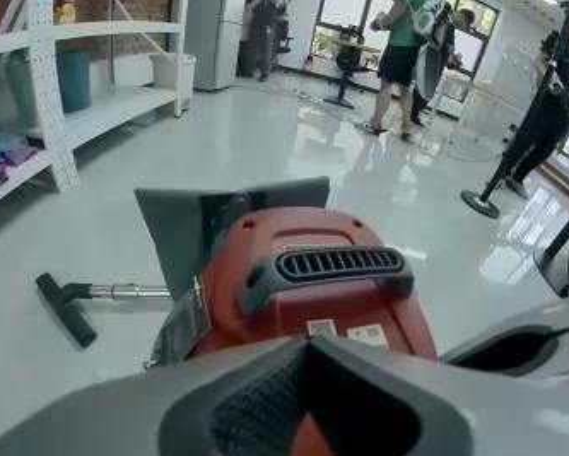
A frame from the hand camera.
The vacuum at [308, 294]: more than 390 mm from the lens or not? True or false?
false
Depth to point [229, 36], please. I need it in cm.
I'd say 200.9 cm.
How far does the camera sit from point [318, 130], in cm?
That's 182.9 cm.
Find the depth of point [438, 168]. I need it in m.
Close to 1.736 m.
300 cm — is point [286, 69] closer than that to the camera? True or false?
false
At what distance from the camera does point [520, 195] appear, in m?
Depth: 1.715 m.
